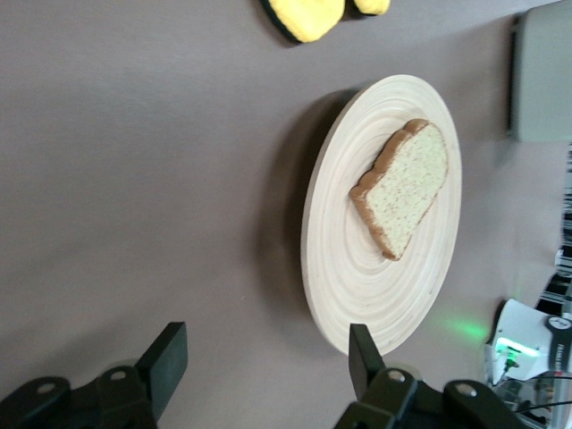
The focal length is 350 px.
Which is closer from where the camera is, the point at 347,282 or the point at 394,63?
the point at 347,282

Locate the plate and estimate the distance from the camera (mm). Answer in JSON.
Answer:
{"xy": [344, 269], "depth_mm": 354}

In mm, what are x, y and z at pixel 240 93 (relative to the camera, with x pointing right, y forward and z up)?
(-36, 262, 95)

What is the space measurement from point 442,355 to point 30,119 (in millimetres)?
689

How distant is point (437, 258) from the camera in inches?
18.54

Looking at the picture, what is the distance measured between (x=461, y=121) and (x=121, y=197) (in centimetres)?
52.3

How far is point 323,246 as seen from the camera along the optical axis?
12.42 inches

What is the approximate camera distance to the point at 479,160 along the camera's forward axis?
62.2 centimetres

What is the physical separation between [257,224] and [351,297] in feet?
0.460

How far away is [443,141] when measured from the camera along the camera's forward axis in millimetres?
397

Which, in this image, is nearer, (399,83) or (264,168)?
(264,168)

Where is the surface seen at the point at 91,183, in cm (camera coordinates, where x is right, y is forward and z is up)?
(-11.5, 20.1, 2.0)

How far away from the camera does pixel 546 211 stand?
1.089 metres

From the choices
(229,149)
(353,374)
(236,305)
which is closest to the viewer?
(353,374)

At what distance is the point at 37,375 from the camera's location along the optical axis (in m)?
0.196

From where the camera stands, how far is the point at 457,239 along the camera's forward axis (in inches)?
23.63

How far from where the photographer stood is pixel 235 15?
0.819 feet

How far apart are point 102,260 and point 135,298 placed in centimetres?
3.5
